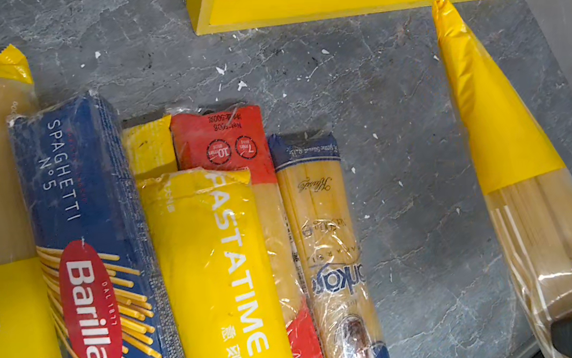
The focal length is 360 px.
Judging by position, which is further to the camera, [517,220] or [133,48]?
[133,48]

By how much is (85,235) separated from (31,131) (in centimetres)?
8.1

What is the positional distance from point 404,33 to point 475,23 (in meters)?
0.13

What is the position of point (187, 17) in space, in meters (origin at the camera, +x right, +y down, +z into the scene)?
(-0.100, -0.151, 0.362)

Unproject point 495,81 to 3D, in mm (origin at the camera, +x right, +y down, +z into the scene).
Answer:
(135, -58, 241)

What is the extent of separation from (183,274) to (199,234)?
0.03m

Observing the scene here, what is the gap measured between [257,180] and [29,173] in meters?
0.16

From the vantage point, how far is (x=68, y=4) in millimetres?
322

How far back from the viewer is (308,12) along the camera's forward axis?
405 mm

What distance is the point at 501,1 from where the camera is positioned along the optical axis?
1.824ft

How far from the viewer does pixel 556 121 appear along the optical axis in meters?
0.53

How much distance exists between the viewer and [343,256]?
320 mm

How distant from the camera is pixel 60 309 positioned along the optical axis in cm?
21.4

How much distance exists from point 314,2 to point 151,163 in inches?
10.05

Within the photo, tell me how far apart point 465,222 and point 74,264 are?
0.39m

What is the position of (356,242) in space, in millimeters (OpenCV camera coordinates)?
(65, 55, 337)

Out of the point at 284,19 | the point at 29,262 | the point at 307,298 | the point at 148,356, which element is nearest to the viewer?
the point at 148,356

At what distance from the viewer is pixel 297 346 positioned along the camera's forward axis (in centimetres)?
28.2

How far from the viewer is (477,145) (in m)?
0.24

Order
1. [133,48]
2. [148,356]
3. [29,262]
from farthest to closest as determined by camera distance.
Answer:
[133,48], [29,262], [148,356]

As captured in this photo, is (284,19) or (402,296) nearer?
(402,296)

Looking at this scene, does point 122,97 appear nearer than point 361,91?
Yes

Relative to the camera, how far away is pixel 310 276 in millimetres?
313
